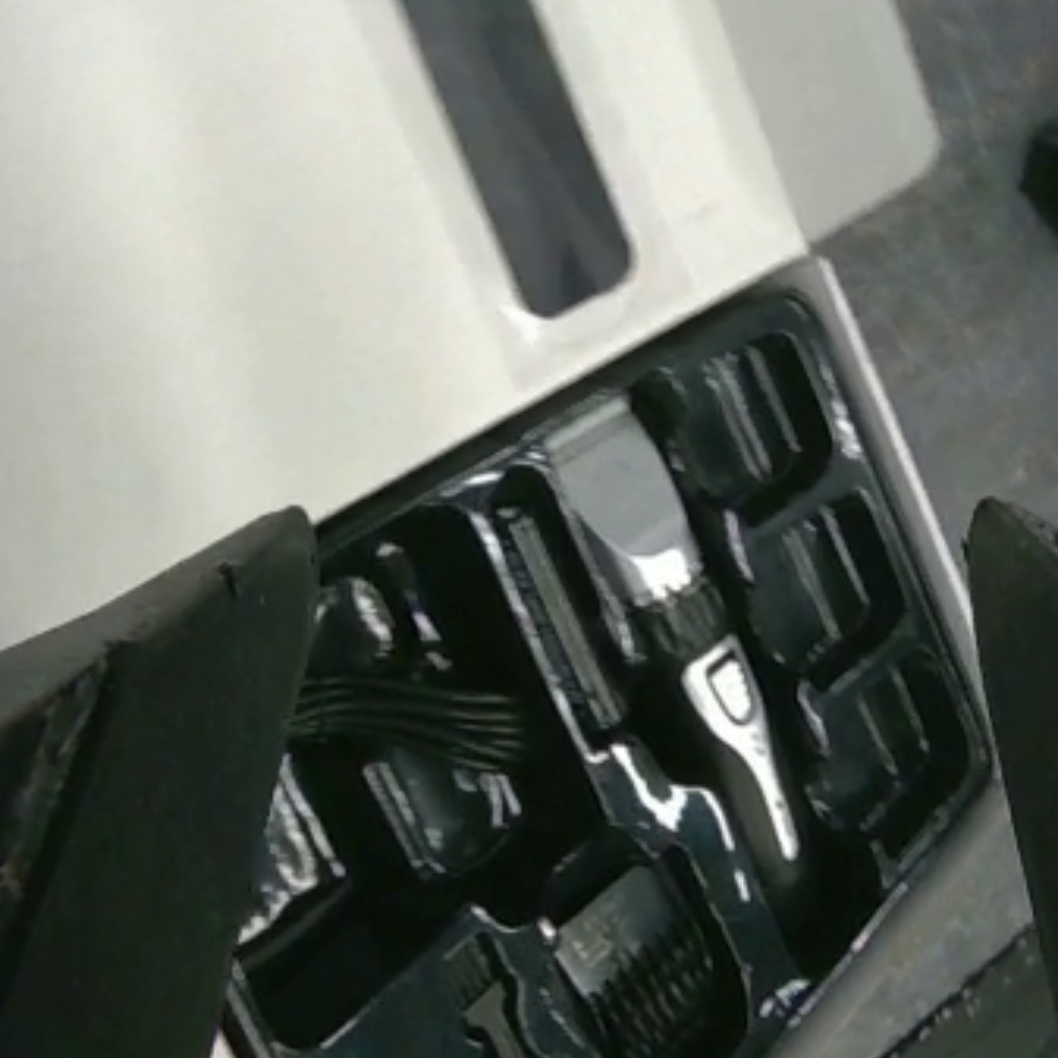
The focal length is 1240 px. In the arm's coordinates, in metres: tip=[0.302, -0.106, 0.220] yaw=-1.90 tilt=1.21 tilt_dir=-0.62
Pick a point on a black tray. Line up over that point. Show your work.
Black tray: pixel (456, 868)
Where the gripper would land: (222, 585)
Error right in the picture ≈ 0.072 m
Error up in the picture ≈ -0.068 m
Picture right, in the arm's axes = (cos(yaw), sin(yaw)) = (cos(-1.90), sin(-1.90)) = (-0.323, -0.946)
Picture up, in the arm's axes = (-sin(yaw), cos(yaw)) = (0.946, -0.323)
Move = error right * picture right + error up * picture up = 0.072 * (-0.323, -0.946) + (-0.068) * (0.946, -0.323) = (-0.088, -0.046) m
New position = tip + move = (0.302, -0.106) + (-0.088, -0.046) = (0.214, -0.152) m
Length of the move = sqrt((-0.088)^2 + (-0.046)^2) = 0.099 m
Lined up already (within 0.02 m)? 0.099 >= 0.02, so no
